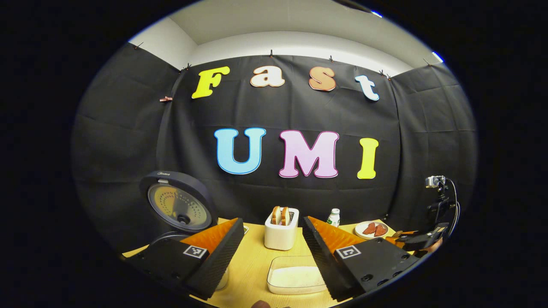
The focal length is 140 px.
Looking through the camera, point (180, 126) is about 826 mm away.
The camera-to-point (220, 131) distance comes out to 835 mm.
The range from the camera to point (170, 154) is 822 mm.
